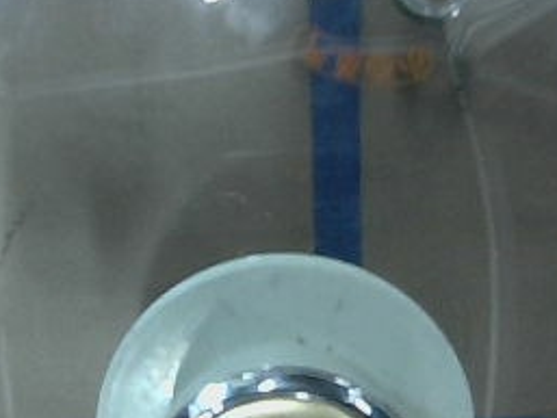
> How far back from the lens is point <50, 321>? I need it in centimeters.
about 21.9 centimeters
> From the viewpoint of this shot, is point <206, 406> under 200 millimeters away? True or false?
true
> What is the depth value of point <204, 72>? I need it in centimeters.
about 20.9 centimeters
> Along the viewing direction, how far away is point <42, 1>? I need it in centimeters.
about 20.5 centimeters
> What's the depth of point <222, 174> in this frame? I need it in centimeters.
about 21.3 centimeters
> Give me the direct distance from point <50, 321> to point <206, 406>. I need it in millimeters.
about 77 millimeters
